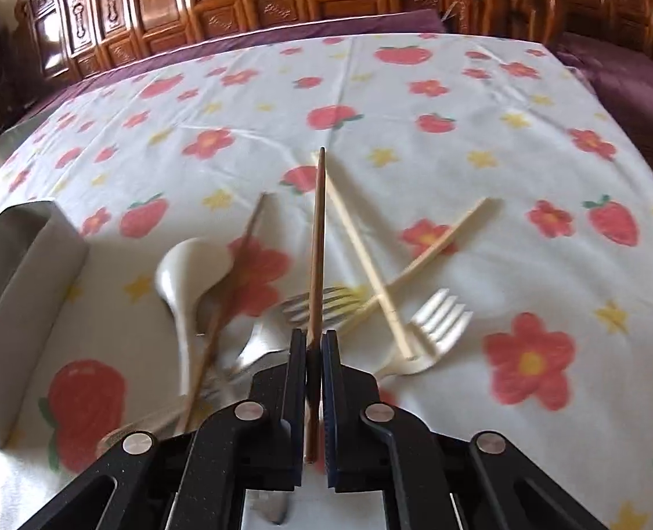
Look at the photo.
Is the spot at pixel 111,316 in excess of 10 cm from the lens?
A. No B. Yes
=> B. Yes
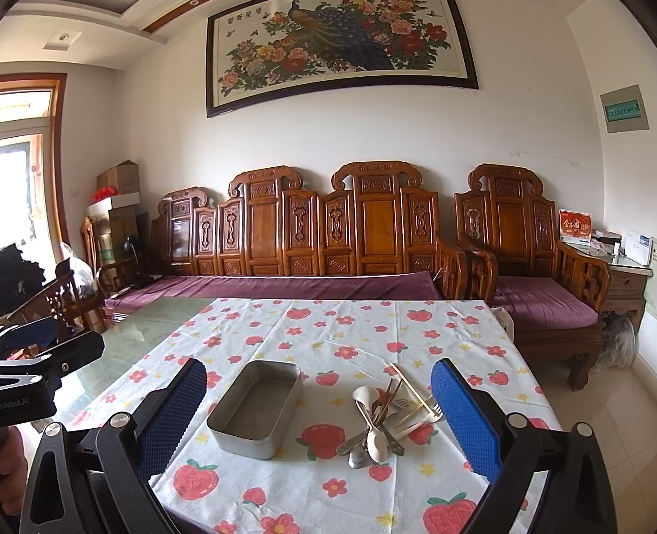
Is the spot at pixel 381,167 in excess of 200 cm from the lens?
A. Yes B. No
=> B. No
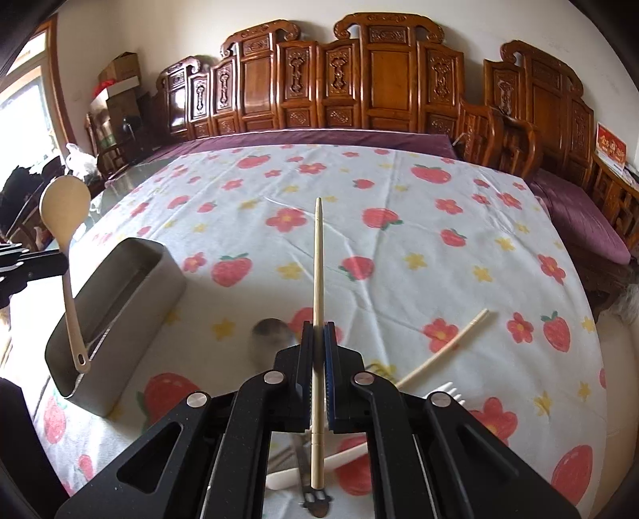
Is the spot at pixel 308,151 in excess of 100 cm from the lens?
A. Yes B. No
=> B. No
